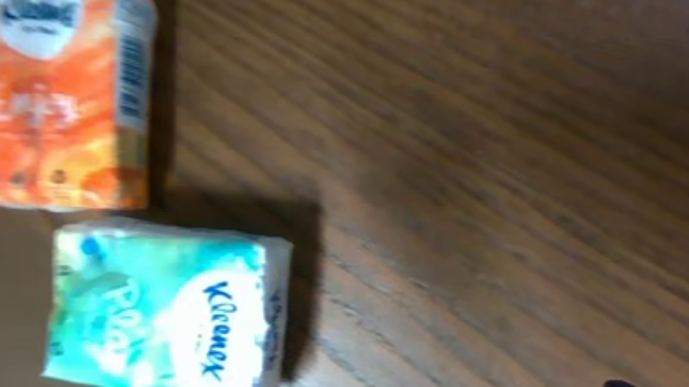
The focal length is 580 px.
- Camera distance of the spot at <666, 161>?
- 16.7 cm
- Can you tell how far the spot at <262, 297> is from the camera?
- 15.9 cm
- So which is further, the spot at <172, 182> or the spot at <262, 280>?
- The spot at <172, 182>
